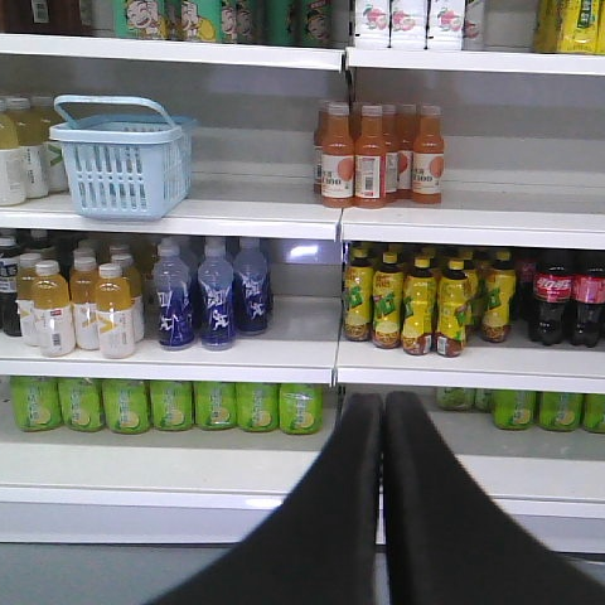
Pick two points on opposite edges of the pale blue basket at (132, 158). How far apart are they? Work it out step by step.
Real size ≈ 23.9 cm
Opposite edges: (63, 154), (191, 162)
Apparent size = √((191 - 63)² + (162 - 154)²) = 128 px
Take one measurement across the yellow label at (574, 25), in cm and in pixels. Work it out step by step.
Real size ≈ 6.5 cm
Opposite edges: (560, 24), (597, 27)
Apparent size = √((597 - 560)² + (27 - 24)²) = 37 px
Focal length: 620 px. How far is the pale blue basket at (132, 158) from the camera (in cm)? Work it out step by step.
Distance = focal length × real size / apparent size = 620 × 23.9 / 128 = 115.8 cm
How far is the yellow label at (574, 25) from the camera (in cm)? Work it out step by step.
Distance = focal length × real size / apparent size = 620 × 6.5 / 37 = 108.9 cm
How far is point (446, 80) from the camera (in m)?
1.390
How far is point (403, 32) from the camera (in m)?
1.100
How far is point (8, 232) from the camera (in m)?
1.262
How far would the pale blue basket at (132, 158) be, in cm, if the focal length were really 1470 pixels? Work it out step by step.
Distance = focal length × real size / apparent size = 1470 × 23.9 / 128 = 274.5 cm
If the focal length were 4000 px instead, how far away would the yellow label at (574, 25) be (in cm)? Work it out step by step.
Distance = focal length × real size / apparent size = 4000 × 6.5 / 37 = 702.7 cm
